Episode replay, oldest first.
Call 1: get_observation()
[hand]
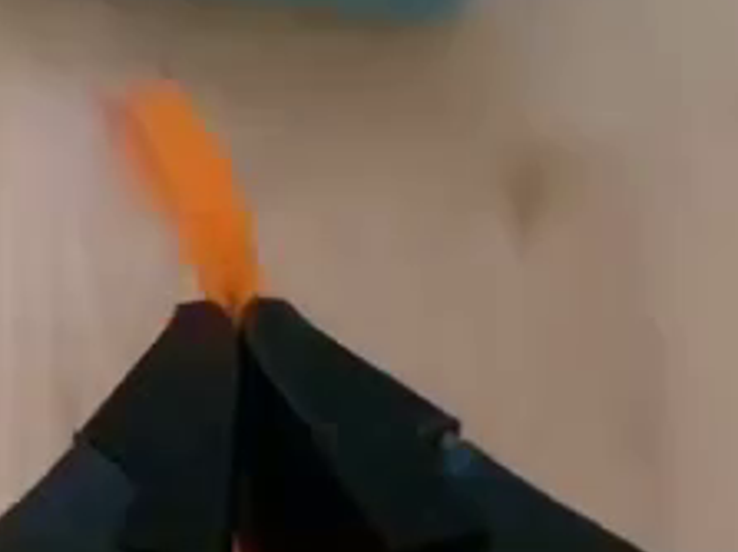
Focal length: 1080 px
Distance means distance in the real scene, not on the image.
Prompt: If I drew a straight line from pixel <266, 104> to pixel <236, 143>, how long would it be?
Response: 1.3 cm

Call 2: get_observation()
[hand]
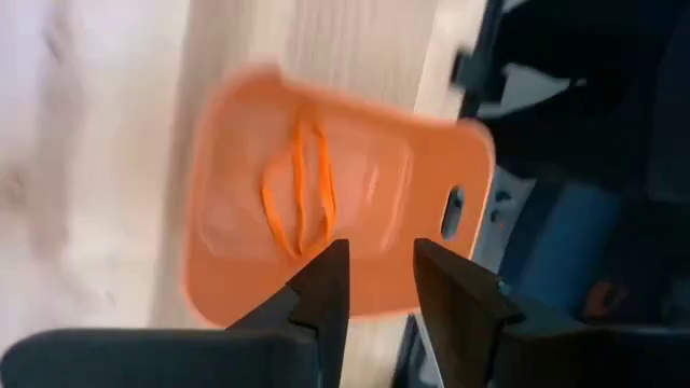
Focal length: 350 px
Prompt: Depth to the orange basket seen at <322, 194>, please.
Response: 20.2 cm

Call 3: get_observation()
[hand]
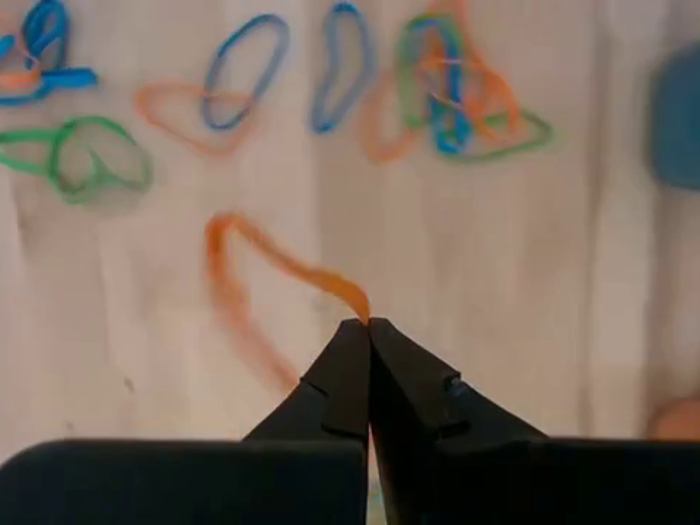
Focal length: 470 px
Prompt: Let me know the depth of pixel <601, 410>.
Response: 36.0 cm

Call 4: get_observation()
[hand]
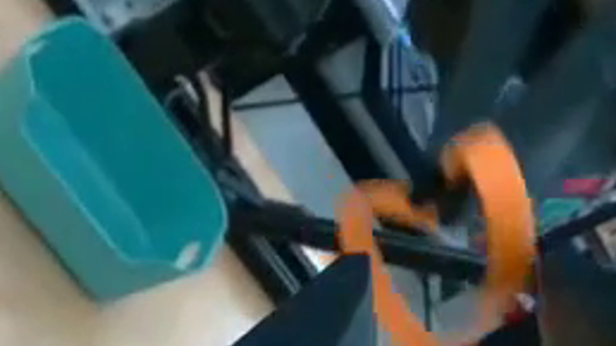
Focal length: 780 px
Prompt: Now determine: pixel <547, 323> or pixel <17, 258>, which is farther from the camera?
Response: Pixel <17, 258>

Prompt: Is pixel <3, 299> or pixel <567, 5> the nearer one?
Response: Pixel <567, 5>

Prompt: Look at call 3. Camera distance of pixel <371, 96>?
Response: 29.8 cm

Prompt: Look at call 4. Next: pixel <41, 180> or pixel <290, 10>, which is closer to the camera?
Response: Pixel <41, 180>

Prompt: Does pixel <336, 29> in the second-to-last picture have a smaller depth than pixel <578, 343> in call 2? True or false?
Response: False

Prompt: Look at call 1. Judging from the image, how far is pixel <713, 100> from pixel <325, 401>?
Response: 20.9 cm

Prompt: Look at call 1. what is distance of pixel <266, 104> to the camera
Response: 24.2 cm

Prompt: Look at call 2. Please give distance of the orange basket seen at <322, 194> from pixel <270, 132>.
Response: 4.6 cm

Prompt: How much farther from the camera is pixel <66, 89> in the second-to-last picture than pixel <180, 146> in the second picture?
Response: 10.7 cm

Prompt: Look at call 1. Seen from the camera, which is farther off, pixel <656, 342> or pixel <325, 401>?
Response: Pixel <656, 342>

